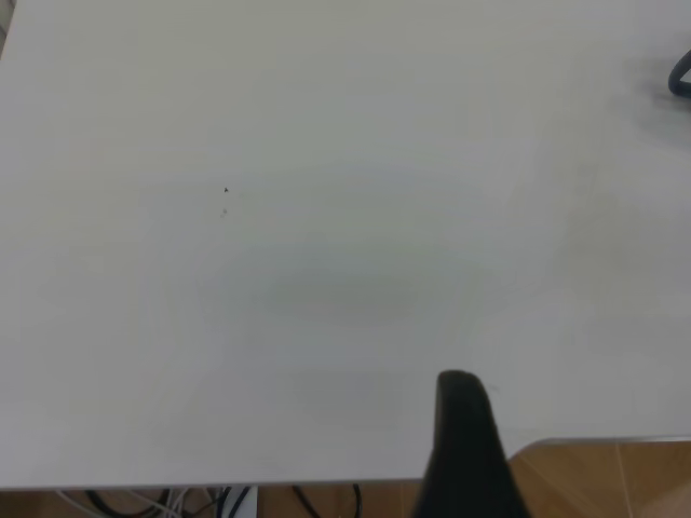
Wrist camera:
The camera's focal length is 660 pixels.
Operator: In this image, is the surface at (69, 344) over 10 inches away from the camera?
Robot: yes
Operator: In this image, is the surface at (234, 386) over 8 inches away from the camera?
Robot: yes
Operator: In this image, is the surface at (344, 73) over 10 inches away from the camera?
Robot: yes
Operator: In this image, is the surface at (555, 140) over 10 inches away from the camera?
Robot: yes
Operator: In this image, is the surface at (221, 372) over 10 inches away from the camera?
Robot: yes
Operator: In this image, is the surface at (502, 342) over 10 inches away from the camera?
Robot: yes
